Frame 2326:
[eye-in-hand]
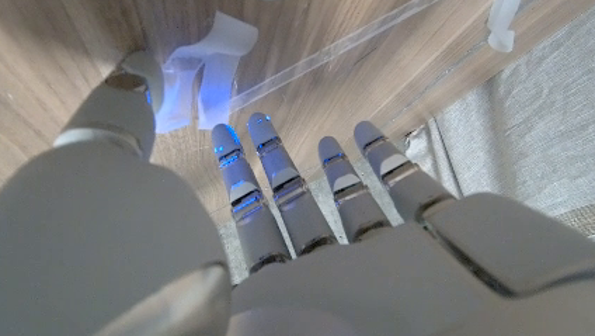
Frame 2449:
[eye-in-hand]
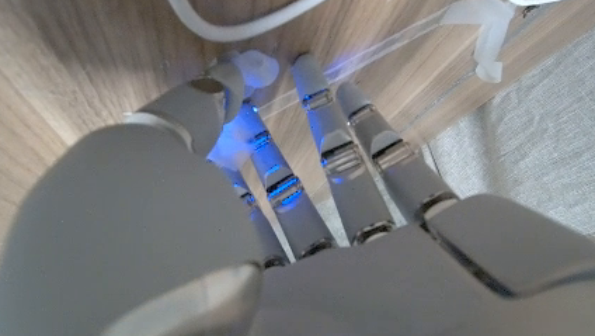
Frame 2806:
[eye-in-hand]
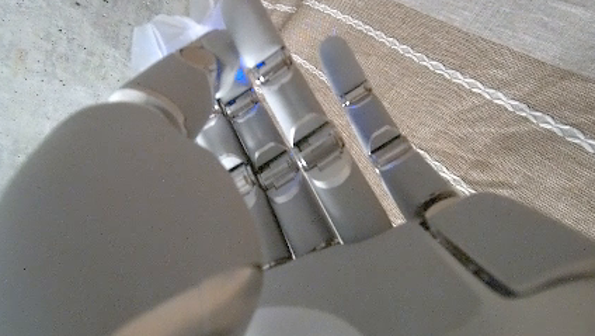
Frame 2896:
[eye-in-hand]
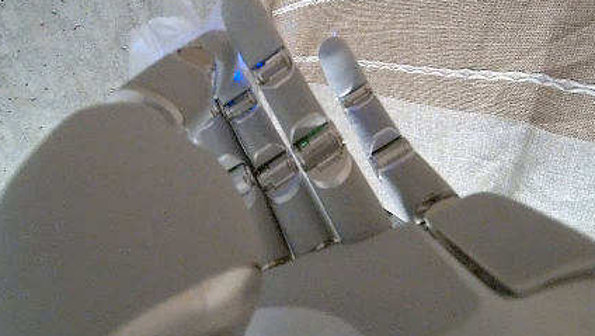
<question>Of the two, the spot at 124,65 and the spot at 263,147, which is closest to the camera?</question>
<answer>spot at 263,147</answer>
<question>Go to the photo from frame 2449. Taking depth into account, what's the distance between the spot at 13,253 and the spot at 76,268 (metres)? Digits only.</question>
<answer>0.010</answer>
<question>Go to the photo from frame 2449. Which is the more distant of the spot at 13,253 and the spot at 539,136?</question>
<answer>spot at 539,136</answer>
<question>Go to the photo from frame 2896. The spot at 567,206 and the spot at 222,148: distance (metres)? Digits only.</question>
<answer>0.478</answer>
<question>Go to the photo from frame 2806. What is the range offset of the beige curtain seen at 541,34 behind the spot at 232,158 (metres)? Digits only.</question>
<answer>0.273</answer>
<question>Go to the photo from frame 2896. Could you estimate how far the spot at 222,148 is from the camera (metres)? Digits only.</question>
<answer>0.113</answer>
